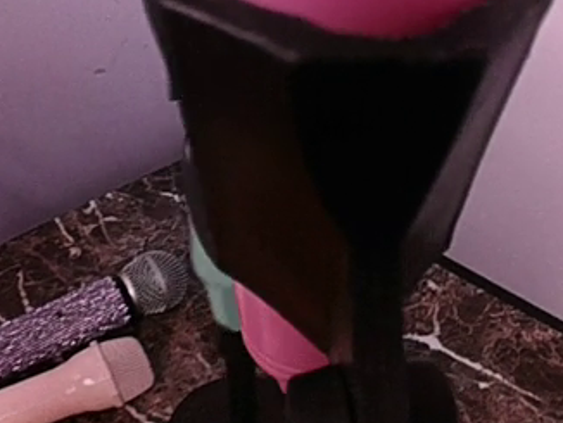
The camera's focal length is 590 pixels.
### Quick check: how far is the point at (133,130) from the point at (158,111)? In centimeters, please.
Approx. 3.8 centimeters

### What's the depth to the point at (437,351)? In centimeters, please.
Approx. 45.6 centimeters

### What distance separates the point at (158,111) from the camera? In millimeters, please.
Approx. 683 millimeters

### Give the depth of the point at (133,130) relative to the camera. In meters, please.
Approx. 0.668 meters

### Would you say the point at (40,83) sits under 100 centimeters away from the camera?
Yes

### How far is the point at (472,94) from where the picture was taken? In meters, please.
Approx. 0.049 meters

